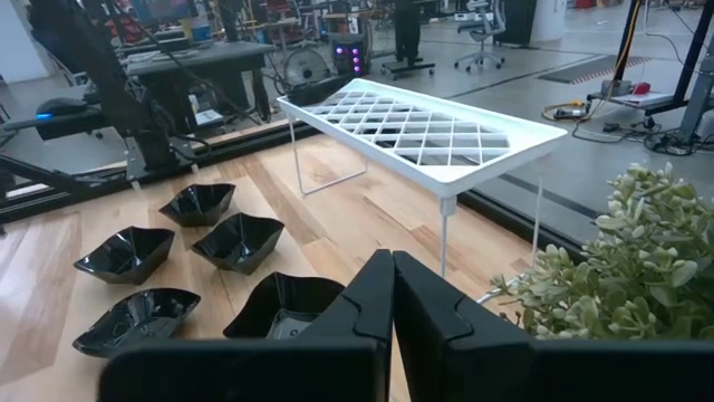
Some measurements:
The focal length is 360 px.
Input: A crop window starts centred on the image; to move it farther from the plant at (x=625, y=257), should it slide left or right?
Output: Left.
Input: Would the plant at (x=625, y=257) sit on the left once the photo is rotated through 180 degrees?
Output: Yes.
